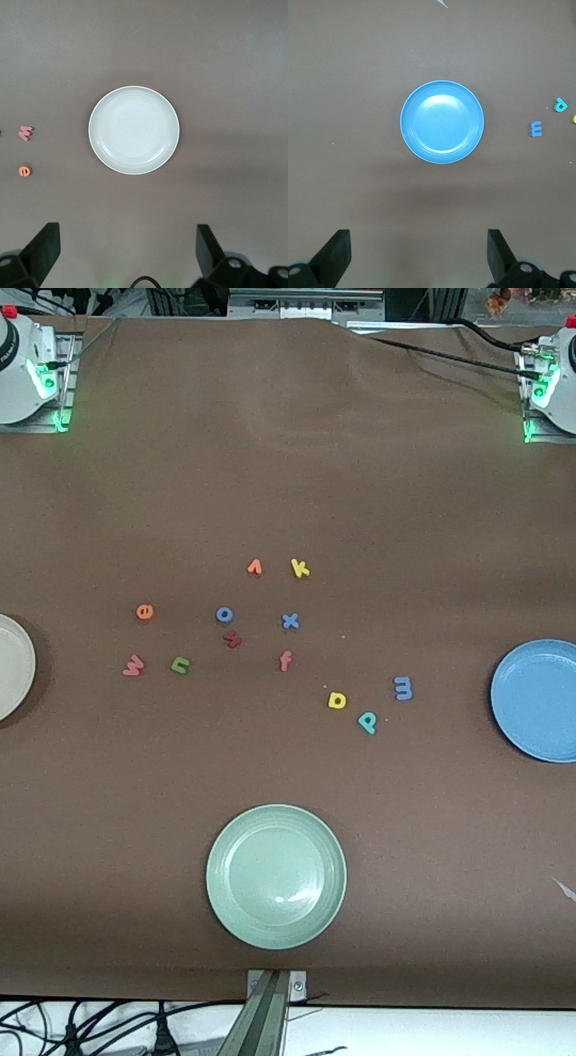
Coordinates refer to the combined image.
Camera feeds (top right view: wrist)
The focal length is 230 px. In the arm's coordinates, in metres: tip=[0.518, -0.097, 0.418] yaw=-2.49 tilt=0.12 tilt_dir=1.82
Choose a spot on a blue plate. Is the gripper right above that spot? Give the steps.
Blue plate: at (442, 122)
Spot straight below the gripper: (438, 138)
Error right in the picture ≈ 0.011 m
Error up in the picture ≈ 0.039 m
Picture right, in the arm's axes = (cos(yaw), sin(yaw)) = (cos(-2.49), sin(-2.49)) = (-0.795, -0.606)
Picture up, in the arm's axes = (-sin(yaw), cos(yaw)) = (0.606, -0.795)
Move = error right * picture right + error up * picture up = 0.011 * (-0.795, -0.606) + 0.039 * (0.606, -0.795) = (0.015, -0.038) m
Target = tip + move = (0.518, -0.097) + (0.015, -0.038) = (0.533, -0.135) m
Length of the move = sqrt(0.015^2 + (-0.038)^2) = 0.041 m
Lined up (within 0.02 m)? 0.041 >= 0.02, so no
